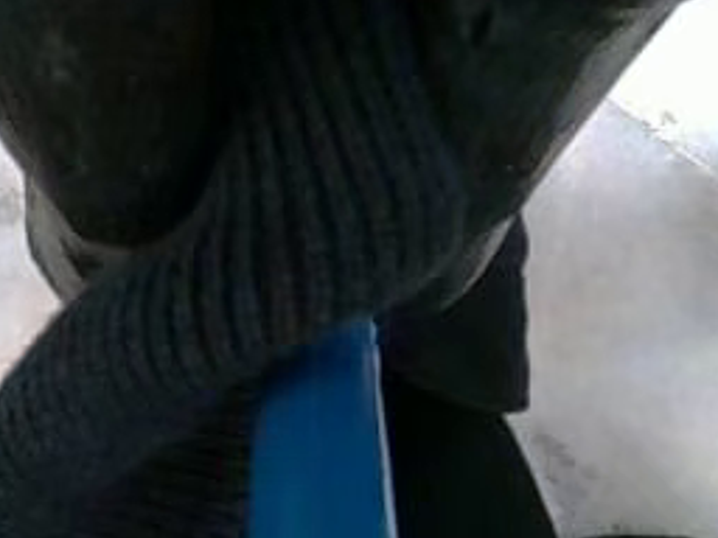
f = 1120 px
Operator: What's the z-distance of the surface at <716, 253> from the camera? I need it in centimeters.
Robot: Around 75.5 centimeters
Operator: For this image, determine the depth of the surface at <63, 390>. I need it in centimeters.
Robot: Around 7.7 centimeters
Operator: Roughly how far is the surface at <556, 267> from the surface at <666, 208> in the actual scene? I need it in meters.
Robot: Around 0.075 meters
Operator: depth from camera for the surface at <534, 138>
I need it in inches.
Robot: Around 2.7 inches
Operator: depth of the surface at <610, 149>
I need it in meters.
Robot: Around 0.766 meters
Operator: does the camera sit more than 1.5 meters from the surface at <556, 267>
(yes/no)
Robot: No
